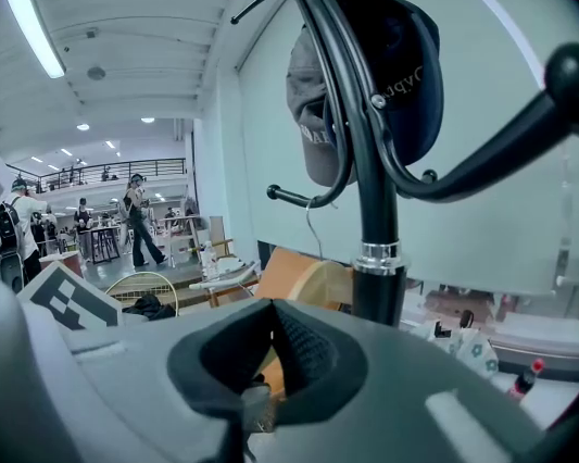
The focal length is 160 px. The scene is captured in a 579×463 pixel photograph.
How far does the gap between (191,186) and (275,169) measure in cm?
592.4

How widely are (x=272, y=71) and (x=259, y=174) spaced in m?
0.794

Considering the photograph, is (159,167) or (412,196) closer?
(412,196)

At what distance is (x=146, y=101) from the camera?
152.0 centimetres

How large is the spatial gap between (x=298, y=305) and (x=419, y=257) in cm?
54.9

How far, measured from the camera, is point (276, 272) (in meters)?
0.684

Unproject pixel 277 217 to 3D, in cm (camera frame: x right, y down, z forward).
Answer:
(-8.1, -9.3, 112.4)

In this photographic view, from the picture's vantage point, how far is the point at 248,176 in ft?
4.670

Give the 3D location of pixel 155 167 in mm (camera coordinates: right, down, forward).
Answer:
(-5447, -2549, 5169)

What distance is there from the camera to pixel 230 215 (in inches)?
55.60

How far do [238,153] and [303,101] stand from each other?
1410 millimetres

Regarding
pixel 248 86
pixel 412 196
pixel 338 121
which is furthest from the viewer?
pixel 248 86

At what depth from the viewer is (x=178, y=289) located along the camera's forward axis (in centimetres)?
185.3

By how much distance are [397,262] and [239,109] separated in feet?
5.982

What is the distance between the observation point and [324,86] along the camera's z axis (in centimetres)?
17.5

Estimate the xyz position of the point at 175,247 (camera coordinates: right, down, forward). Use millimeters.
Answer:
(-1821, 283, 2287)

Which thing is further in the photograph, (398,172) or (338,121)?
(338,121)

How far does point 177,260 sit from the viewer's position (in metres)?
2.335

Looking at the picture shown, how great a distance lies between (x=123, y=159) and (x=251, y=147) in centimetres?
710.7

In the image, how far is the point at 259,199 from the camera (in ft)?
4.281

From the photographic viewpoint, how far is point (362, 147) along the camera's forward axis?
0.121 m

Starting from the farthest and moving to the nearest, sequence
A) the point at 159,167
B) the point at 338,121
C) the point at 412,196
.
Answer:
the point at 159,167, the point at 338,121, the point at 412,196

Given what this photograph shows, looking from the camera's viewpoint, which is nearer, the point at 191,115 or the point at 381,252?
the point at 381,252
